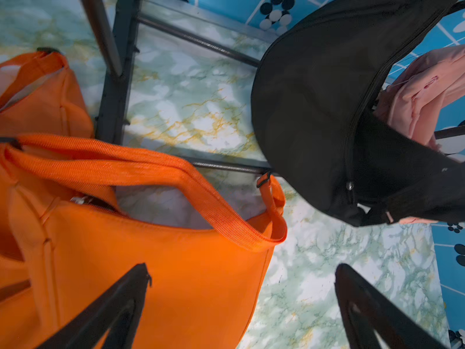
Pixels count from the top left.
1. Which way should you move, and how far in each direction, so you point directly at the orange bag located at (23,96)? Round it.
24 cm to the left and 5 cm up
2. What planar nudge makes the fingers point straight at the small black buckle located at (12,141)? Round it.
19 cm to the left and 3 cm up
3. Tell me whether the strap located at (105,164) is left or right of the end effector.
left
4. How far must you still advance to be level with the strap located at (105,164)? Round it.
around 13 cm
5. Along the approach axis only, how far from the fingertips to the orange bag located at (23,96)? Round it.
around 17 cm
